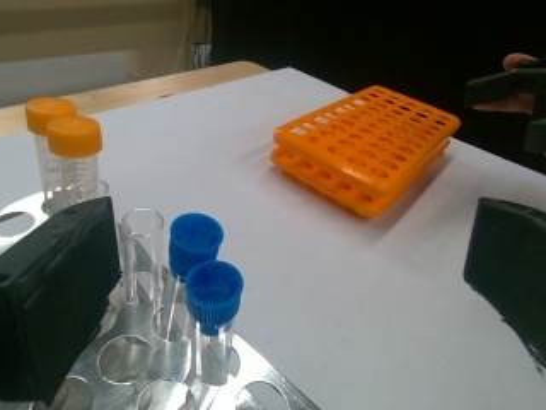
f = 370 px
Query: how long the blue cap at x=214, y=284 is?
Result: Approx. 2.1 cm.
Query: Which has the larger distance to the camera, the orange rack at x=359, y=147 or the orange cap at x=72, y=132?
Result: The orange rack.
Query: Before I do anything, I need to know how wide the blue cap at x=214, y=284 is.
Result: Approx. 1.4 cm.
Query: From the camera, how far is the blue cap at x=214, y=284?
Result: Approx. 10.7 cm.
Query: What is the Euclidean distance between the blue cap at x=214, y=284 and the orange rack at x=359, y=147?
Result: Approx. 28.6 cm.
